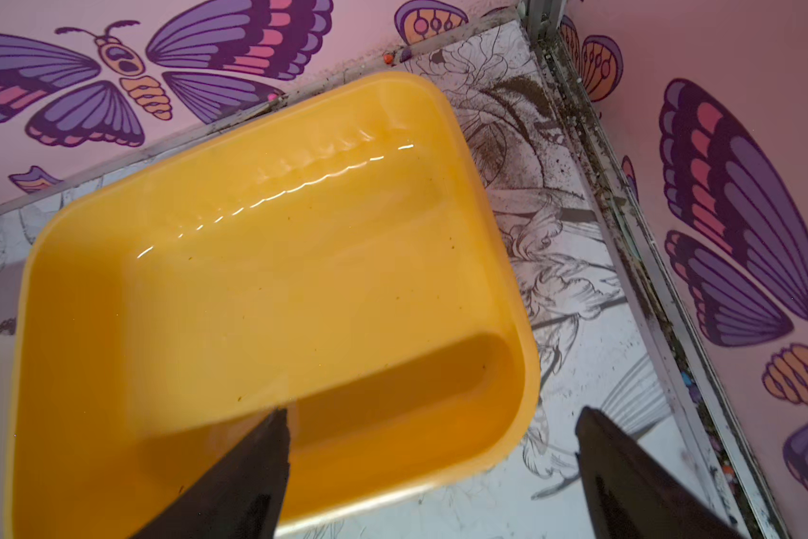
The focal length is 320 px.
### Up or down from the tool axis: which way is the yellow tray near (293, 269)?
down

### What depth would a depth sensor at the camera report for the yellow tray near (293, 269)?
28.5 centimeters

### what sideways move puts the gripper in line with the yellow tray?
left: 12.6 centimeters

